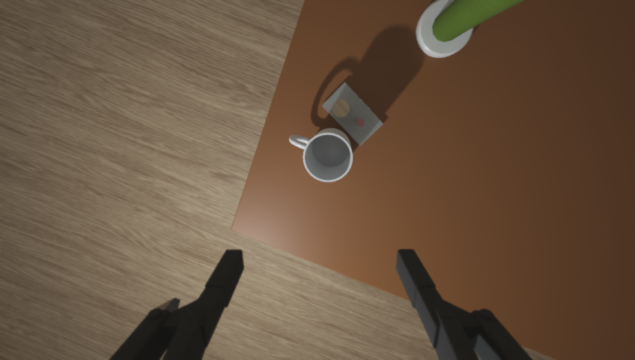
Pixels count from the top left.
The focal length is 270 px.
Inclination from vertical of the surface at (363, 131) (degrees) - 90°
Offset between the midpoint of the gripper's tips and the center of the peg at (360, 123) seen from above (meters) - 0.071 m
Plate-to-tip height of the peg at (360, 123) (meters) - 0.038 m
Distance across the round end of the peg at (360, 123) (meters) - 0.013 m
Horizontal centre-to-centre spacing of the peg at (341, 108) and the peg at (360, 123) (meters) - 0.043 m
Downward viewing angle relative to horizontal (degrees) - 74°
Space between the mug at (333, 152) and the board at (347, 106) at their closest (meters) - 0.006 m
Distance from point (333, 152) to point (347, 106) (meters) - 0.102 m
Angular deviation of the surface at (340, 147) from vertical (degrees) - 90°
